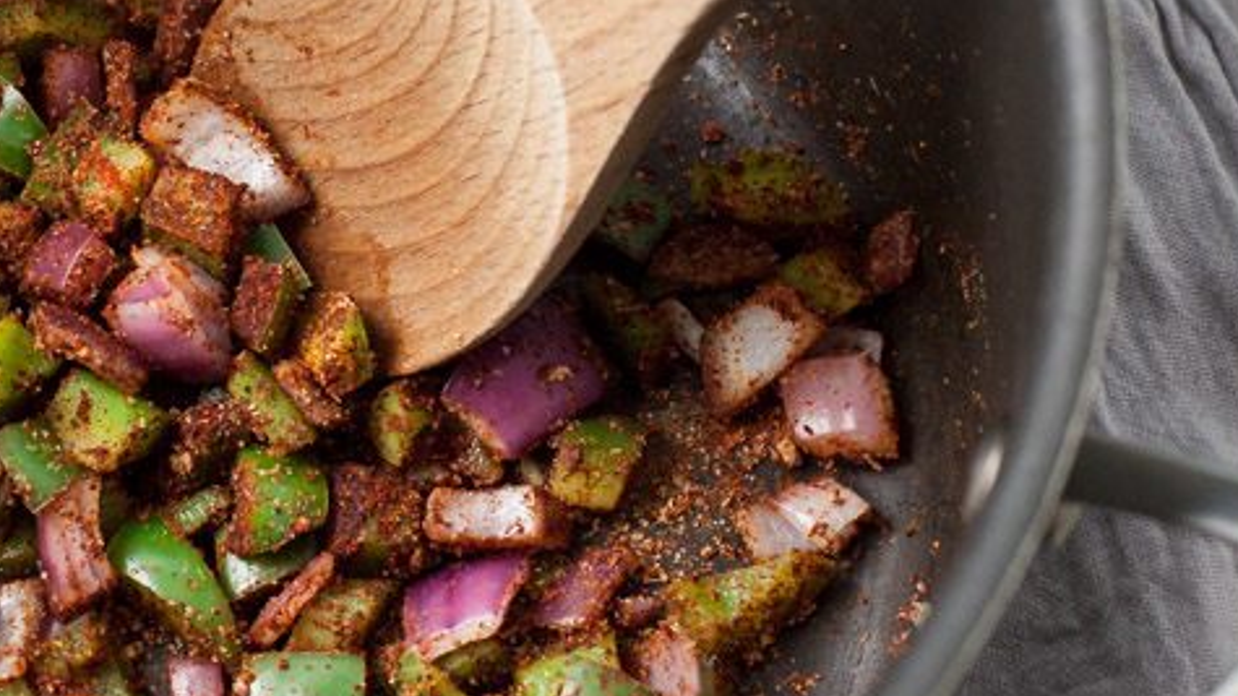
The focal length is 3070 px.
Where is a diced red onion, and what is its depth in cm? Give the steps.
Pixel: (527, 379)
Endpoints: (465, 423), (590, 337)
Apparent span = √((590 − 465)² + (423 − 337)²) = 152 px
Real span ≈ 2.4 cm
Depth = focal length × real span / apparent span = 3070 × 2.4 / 152 = 48.5 cm
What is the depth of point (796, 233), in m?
0.49
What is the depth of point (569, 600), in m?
0.47
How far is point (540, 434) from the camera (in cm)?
48.1
